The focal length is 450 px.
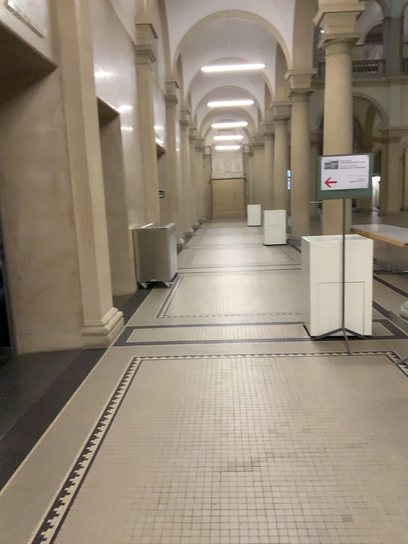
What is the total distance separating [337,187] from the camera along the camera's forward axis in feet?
13.6

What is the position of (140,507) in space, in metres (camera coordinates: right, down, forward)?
(-0.31, 1.15, 2.20)

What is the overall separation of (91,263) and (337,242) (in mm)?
2495

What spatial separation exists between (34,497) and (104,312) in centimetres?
272

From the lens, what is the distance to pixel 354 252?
446cm

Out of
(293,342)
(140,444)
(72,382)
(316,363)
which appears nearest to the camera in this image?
(140,444)

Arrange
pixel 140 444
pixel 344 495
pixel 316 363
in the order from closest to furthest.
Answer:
pixel 344 495, pixel 140 444, pixel 316 363

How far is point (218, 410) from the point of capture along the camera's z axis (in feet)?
10.4

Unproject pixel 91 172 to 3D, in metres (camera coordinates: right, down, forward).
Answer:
(-1.12, -0.97, 4.48)

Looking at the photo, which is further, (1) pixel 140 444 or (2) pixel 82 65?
(2) pixel 82 65

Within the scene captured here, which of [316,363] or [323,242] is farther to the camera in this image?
[323,242]

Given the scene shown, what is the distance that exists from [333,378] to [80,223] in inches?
110

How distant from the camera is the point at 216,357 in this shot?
4.22 m

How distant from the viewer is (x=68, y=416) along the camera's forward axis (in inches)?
124

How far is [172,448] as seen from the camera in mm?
2709

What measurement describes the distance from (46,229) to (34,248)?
0.73ft

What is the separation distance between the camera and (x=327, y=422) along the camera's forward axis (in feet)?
9.58

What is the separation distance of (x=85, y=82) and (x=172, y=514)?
12.7ft

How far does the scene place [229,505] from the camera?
219 centimetres

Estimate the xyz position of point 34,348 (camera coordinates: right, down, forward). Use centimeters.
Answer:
(-171, 78, 454)

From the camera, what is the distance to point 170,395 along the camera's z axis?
3.43 m

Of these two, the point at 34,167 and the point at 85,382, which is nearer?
the point at 85,382

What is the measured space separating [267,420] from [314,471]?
0.59m
